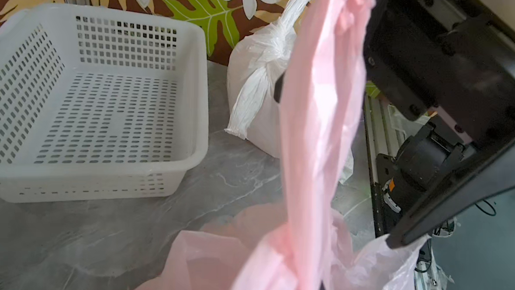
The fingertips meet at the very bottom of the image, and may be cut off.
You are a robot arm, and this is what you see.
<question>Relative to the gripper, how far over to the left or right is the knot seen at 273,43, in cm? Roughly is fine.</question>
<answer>left: 4 cm</answer>
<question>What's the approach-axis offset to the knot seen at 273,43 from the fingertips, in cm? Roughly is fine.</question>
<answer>43 cm</answer>
